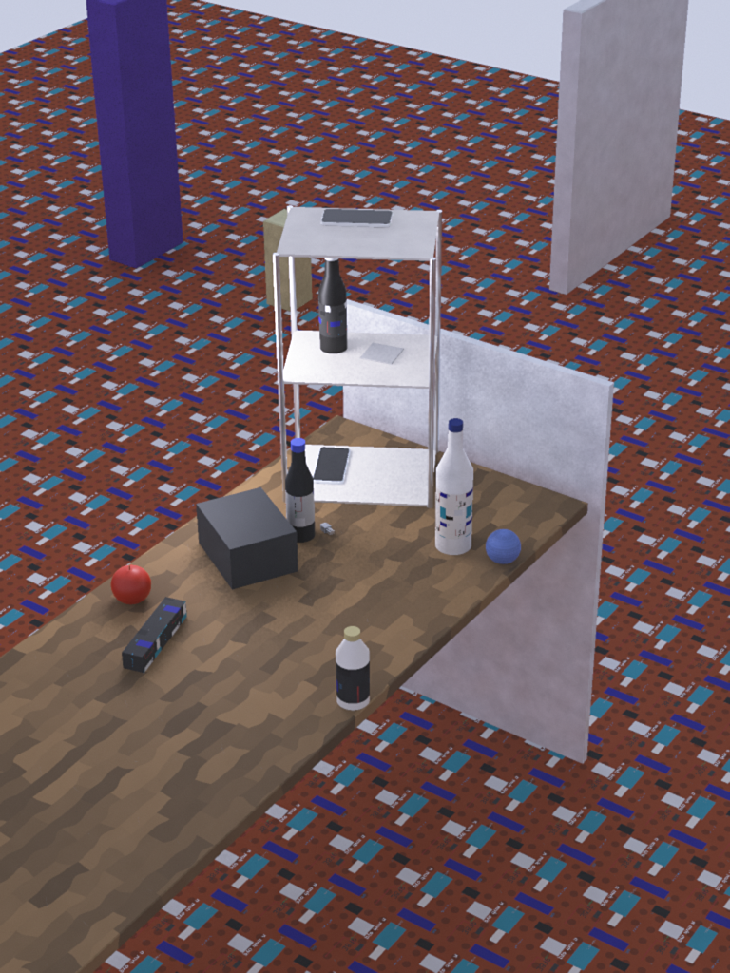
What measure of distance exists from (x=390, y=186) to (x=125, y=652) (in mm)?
4182

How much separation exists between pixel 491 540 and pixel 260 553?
1.561 feet

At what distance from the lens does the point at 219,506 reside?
386.6 cm

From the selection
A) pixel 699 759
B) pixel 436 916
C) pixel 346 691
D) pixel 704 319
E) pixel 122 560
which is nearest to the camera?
pixel 346 691

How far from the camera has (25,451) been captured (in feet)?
18.802

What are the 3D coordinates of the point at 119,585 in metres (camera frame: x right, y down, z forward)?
(-0.490, 0.198, 3.706)

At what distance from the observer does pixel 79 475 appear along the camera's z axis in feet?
18.412

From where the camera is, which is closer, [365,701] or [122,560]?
[365,701]

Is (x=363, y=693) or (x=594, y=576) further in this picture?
(x=594, y=576)

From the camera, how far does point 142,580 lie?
371.3 cm

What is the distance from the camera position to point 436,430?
419.6 centimetres

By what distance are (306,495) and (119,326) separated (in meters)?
2.717

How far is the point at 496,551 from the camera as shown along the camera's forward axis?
3.814m

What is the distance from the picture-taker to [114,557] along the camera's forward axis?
5.246 m

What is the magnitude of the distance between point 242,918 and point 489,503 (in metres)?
1.059

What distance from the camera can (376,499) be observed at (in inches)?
159.77

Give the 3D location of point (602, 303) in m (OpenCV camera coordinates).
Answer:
(0.834, -0.644, 6.536)

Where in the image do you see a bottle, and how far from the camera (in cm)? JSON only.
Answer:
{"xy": [454, 495], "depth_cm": 380.5}
